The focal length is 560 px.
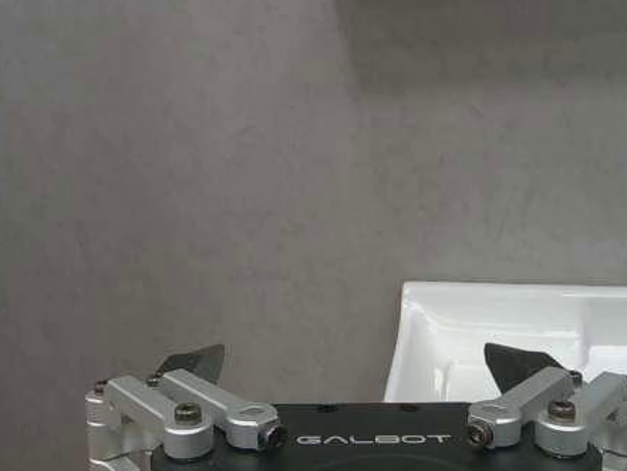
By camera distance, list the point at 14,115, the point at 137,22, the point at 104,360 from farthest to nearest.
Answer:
the point at 104,360 → the point at 14,115 → the point at 137,22

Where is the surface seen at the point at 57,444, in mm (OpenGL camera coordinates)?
(-448, -367, -987)

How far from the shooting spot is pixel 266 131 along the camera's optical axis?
703mm

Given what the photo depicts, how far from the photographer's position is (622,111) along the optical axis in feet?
1.955

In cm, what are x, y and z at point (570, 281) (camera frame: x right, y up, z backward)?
(31.5, -5.6, -67.2)

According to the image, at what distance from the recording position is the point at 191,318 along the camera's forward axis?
82.8 cm

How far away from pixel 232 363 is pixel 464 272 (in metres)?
0.368

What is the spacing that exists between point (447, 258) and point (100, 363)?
1.886 ft

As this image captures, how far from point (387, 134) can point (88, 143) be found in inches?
16.21

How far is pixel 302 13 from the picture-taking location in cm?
64.5

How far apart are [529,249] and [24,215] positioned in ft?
2.344

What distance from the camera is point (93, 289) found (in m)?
0.853

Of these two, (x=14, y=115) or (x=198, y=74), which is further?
(x=14, y=115)

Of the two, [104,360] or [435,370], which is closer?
[435,370]

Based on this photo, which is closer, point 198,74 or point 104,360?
point 198,74

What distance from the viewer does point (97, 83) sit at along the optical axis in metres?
0.738

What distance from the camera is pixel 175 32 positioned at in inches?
27.13

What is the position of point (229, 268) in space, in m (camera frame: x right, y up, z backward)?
(-0.116, -0.045, -0.783)

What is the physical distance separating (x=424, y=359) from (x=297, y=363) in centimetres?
22.8

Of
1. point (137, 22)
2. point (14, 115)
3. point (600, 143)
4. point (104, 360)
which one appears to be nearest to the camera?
point (600, 143)

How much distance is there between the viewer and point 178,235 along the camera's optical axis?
0.785 meters

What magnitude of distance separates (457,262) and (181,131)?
15.53 inches

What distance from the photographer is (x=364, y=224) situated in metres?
0.712
